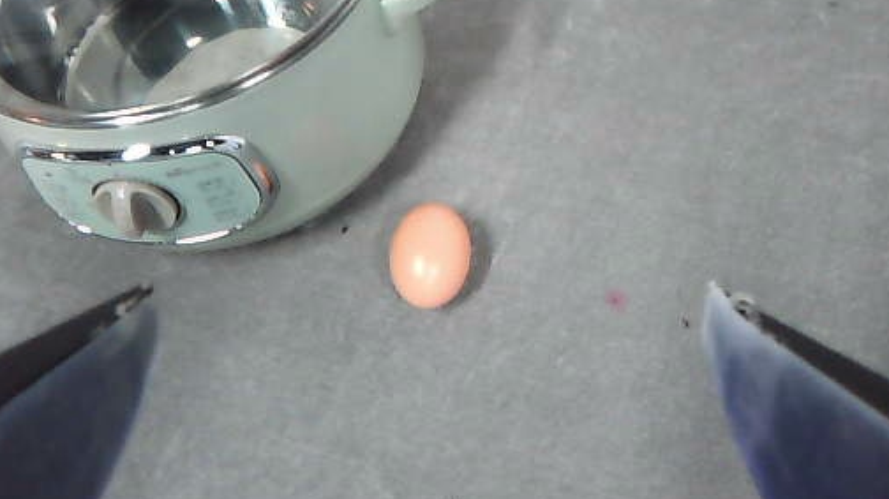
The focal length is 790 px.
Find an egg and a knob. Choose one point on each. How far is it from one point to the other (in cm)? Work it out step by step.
Egg: pixel (429, 253), depth ≈ 40.8 cm
Knob: pixel (140, 208), depth ≈ 38.0 cm
Offset in the image plane ≈ 13.9 cm
Depth offset = 40.8 − 38.0 = 2.8 cm
Distance = √(offset in the image plane² + depth offset²) = √(13.9² + 2.8²) = 14.2 cm
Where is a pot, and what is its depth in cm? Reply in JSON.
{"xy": [175, 14], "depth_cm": 51.9}
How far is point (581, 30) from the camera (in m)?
0.529
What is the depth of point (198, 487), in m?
0.388
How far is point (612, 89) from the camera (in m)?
0.498
